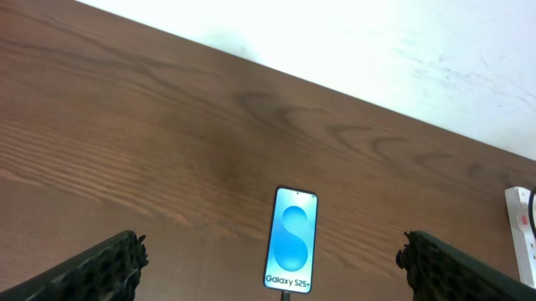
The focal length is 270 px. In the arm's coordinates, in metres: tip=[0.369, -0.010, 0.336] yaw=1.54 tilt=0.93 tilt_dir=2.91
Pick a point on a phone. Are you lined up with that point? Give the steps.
Phone: at (293, 229)
Spot straight below the gripper: (206, 272)
Offset right in the image ~ 0.131 m
Offset up in the image ~ 0.066 m
Image right, in the arm's axes = (cos(yaw), sin(yaw)) = (cos(1.54), sin(1.54)) = (0.031, 1.000)
Image up, in the arm's axes = (-sin(yaw), cos(yaw)) = (-1.000, 0.031)
Move = offset right * image right + offset up * image up = 0.131 * (0.031, 1.000) + 0.066 * (-1.000, 0.031) = (-0.062, 0.133) m
New position = tip + move = (0.369, -0.010) + (-0.062, 0.133) = (0.307, 0.123) m
Length of the move = sqrt((-0.062)**2 + 0.133**2) = 0.147 m
Lined up (within 0.02 m)? 0.147 >= 0.02, so no
